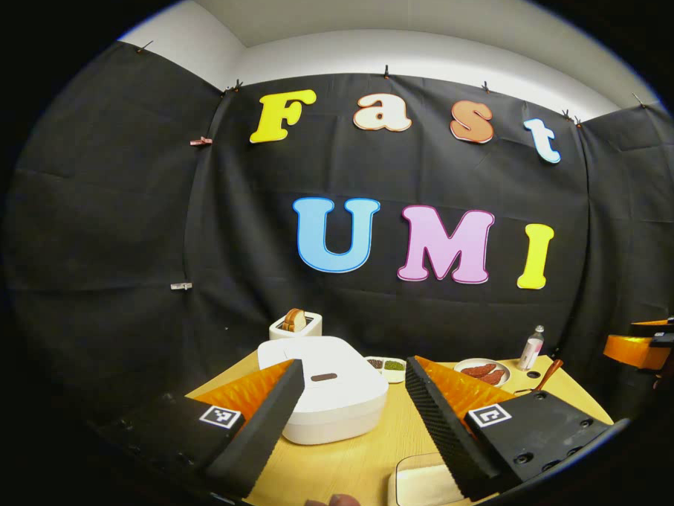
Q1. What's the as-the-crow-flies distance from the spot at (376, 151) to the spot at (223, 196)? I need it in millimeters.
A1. 677 mm

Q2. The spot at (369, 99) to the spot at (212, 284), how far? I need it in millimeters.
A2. 1155 mm

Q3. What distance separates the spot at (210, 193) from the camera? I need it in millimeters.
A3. 930 mm

